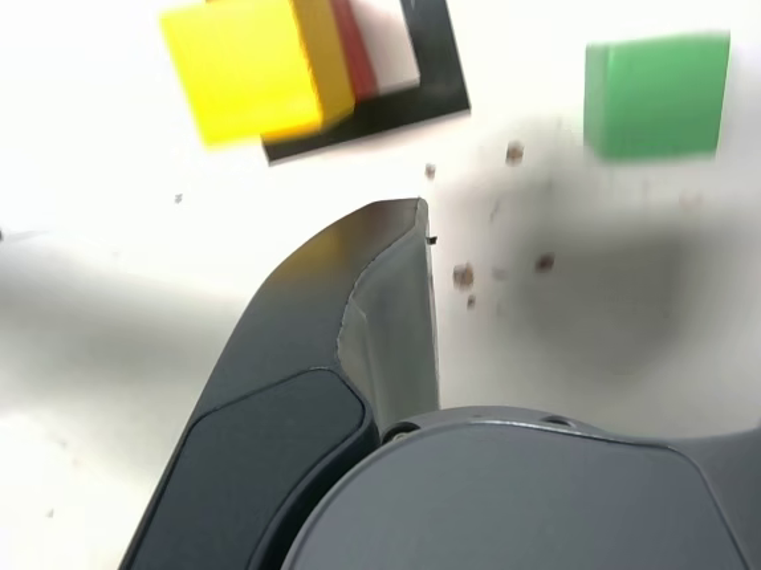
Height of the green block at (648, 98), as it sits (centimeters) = 4
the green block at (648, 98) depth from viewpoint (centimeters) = 18
